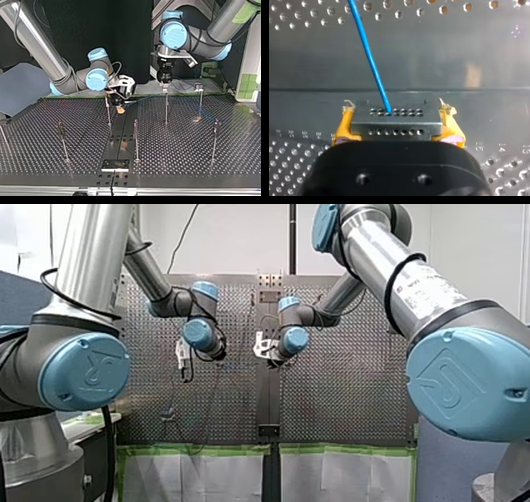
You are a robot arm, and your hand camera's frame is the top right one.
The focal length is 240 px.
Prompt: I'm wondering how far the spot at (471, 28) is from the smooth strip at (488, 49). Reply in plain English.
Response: Estimated: 23 millimetres.

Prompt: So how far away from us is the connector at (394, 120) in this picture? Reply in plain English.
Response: Looks like 115 millimetres.

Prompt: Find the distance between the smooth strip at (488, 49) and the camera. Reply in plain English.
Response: 209 millimetres from the camera.

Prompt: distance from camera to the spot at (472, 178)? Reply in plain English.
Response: I'd say 75 millimetres.

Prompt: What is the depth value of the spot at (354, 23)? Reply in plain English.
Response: Maybe 239 millimetres.

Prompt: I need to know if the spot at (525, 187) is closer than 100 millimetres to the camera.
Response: no

